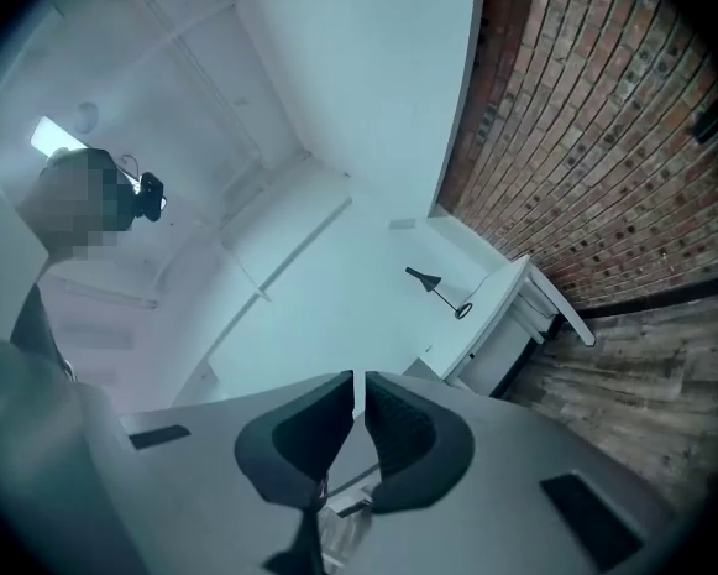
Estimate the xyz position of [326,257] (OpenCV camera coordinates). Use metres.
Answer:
(-0.268, -0.247, 1.531)

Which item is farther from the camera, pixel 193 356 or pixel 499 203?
pixel 193 356

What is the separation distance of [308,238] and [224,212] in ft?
3.759

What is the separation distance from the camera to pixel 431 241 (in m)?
1.417

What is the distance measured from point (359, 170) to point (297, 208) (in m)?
0.667

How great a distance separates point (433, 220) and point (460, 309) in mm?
677

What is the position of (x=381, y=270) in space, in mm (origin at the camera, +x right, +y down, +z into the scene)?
(174, -134, 1439)

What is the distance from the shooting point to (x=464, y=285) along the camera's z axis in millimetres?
1314

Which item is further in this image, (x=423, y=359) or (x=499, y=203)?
(x=423, y=359)

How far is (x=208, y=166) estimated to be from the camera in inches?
48.70

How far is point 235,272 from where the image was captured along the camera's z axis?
1.593 metres

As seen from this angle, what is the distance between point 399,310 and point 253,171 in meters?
1.994

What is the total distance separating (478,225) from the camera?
1.129 m

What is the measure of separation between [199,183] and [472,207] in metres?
2.302

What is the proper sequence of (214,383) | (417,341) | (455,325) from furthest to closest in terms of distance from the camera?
(214,383) → (417,341) → (455,325)

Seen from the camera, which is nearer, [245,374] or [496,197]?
[496,197]

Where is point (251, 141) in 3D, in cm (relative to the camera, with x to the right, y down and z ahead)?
(-101.0, -136.0, 132.7)

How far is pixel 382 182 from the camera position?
4.376 ft

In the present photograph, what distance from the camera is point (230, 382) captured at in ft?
4.713

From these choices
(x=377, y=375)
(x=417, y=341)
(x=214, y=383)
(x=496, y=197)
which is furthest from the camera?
(x=214, y=383)

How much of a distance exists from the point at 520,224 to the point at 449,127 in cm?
66.4

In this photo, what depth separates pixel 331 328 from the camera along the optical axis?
1.402 metres

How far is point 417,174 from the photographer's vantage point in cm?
100.3
